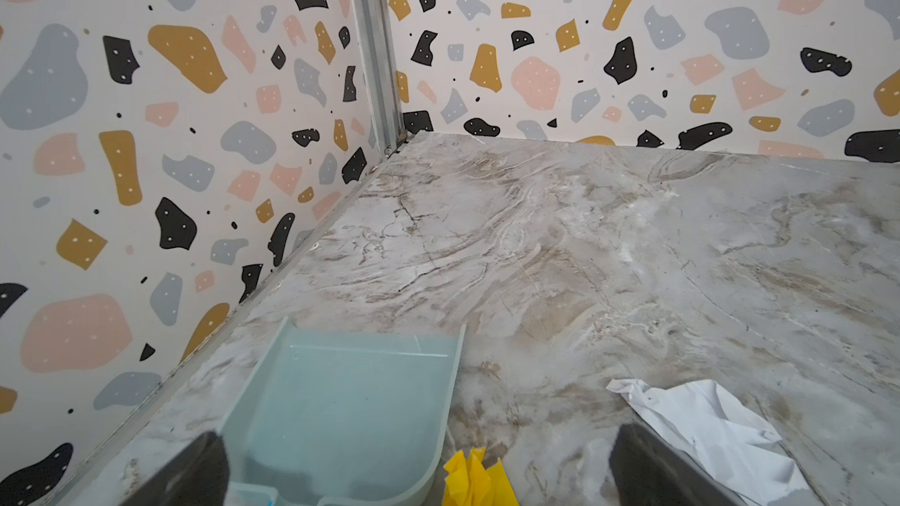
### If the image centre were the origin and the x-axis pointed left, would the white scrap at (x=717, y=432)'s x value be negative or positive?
negative

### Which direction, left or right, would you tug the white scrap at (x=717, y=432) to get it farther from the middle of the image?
right

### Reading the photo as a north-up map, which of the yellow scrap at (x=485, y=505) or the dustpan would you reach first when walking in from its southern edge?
the yellow scrap

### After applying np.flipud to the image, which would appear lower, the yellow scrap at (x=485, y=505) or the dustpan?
the dustpan

